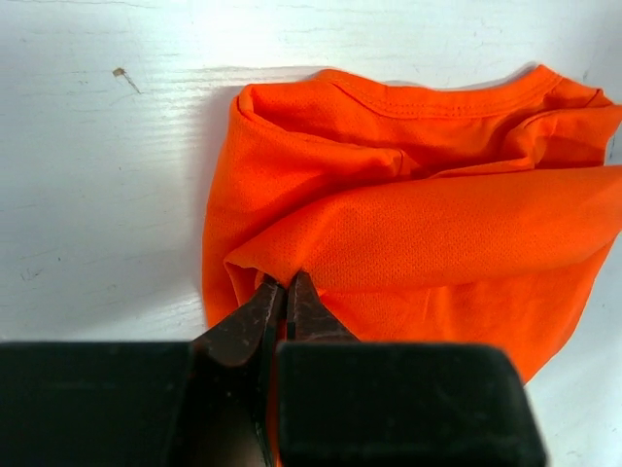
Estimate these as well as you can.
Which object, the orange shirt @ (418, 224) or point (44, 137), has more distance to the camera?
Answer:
The orange shirt @ (418, 224), by depth.
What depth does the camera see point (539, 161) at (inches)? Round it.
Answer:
Approximately 9 inches.
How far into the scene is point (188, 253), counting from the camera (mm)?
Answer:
159 millimeters from the camera.
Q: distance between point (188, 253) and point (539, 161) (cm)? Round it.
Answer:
Approximately 20 centimeters.
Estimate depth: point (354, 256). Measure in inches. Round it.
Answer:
Depth: 6 inches.
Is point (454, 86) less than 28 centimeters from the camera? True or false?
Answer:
true
